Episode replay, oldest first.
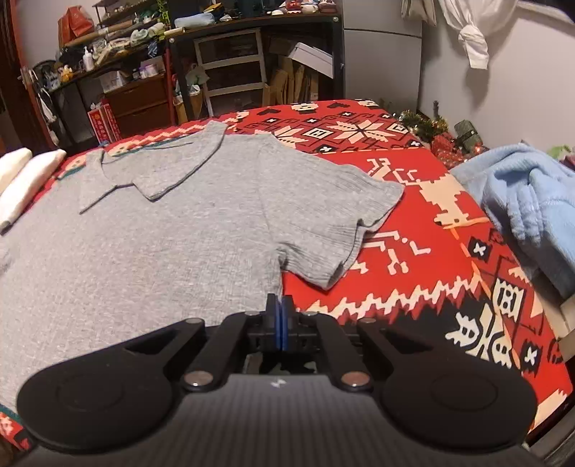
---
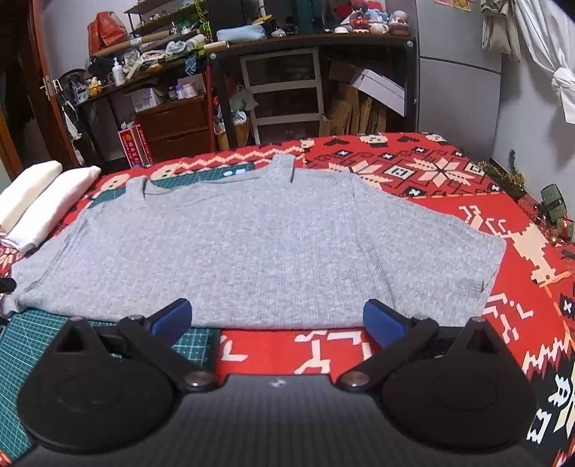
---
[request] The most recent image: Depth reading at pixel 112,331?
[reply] 0.079 metres.
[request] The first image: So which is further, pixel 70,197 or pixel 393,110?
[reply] Pixel 393,110.
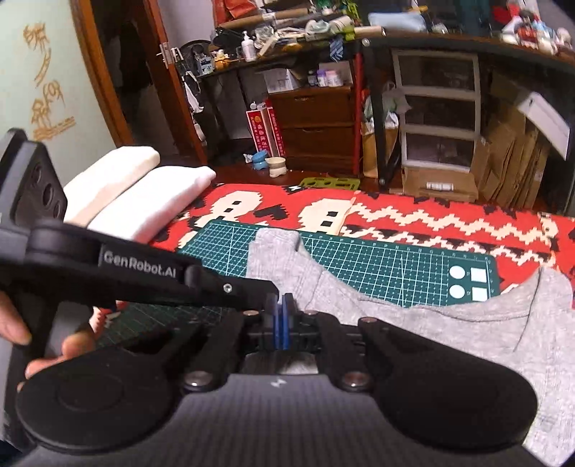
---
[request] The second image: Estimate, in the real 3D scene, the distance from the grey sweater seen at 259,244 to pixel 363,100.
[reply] 1.222 metres.
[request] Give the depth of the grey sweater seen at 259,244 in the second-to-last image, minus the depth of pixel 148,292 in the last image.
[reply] 0.124 metres.
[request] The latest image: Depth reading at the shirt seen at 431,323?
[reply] 0.134 metres.
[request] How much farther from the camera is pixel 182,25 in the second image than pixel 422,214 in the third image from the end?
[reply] 1.024 metres.
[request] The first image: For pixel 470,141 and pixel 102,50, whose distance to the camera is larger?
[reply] Pixel 102,50.
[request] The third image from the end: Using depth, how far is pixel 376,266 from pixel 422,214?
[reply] 0.083 metres.
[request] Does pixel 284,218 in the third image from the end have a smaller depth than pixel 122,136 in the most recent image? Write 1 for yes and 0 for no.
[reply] 1
